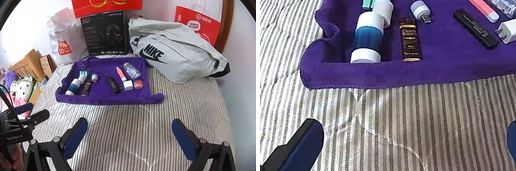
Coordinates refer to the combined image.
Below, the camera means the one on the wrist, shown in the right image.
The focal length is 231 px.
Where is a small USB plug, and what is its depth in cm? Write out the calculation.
Pixel: (420, 11)
Endpoints: (416, 1), (426, 22)
Size in the image = √((426 − 416)² + (22 − 1)²) = 23 px
Actual size ≈ 3.4 cm
Distance = focal length × actual size / size in the image = 231 × 3.4 / 23 = 34.1 cm
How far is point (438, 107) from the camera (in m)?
0.27
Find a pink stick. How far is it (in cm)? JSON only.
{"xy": [478, 4], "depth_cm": 35.7}
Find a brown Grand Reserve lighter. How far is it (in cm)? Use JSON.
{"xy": [409, 40], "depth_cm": 30.2}
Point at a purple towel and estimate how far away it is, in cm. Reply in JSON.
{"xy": [445, 66], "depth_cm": 26.0}
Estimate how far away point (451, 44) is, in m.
0.32
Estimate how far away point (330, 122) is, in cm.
24.3
